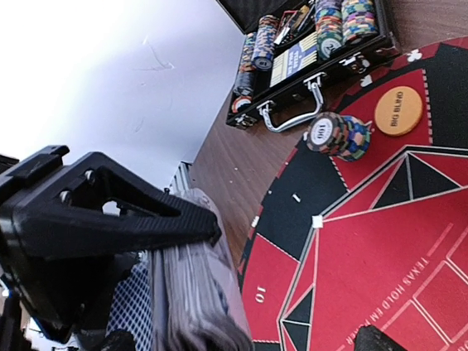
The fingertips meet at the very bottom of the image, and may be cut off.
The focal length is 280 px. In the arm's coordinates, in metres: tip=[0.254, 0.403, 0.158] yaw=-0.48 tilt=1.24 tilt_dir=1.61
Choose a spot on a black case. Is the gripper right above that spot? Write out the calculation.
Black case: pixel (360, 58)
Where the gripper would land: (244, 347)
Gap right in the image ≈ 0.047 m
Gap up in the image ≈ 0.240 m
Image right, in the arm's axes = (cos(yaw), sin(yaw)) = (cos(-0.48), sin(-0.48)) = (0.887, -0.462)
Image up, in the arm's axes = (-sin(yaw), cos(yaw)) = (0.462, 0.887)
Move = gap right × image right + gap up × image up = 0.047 × (0.887, -0.462) + 0.240 × (0.462, 0.887) = (0.153, 0.191) m
Target = tip + move = (0.254, 0.403) + (0.153, 0.191) = (0.407, 0.594) m
Length of the move = √(0.153² + 0.191²) = 0.245 m
Lined up (within 0.02 m)? 0.245 ≥ 0.02, so no
